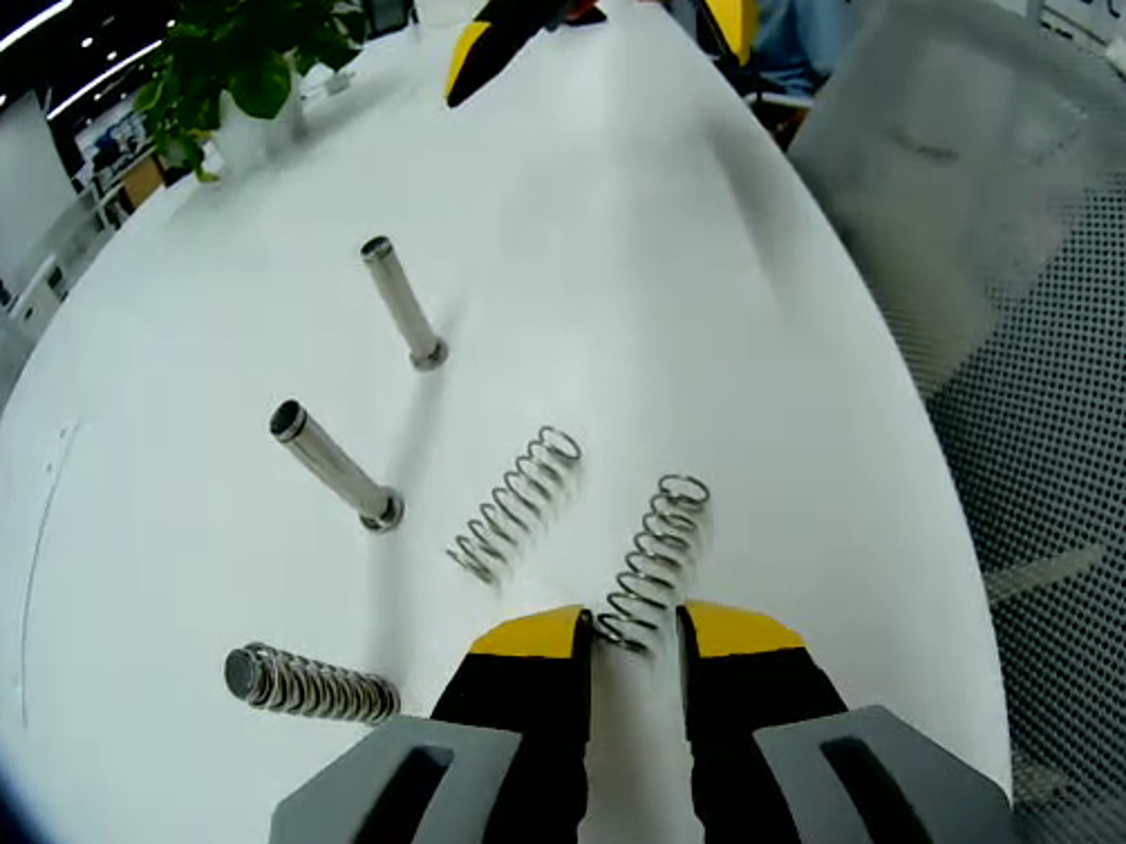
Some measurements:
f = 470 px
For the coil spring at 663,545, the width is 1.6 centimeters.
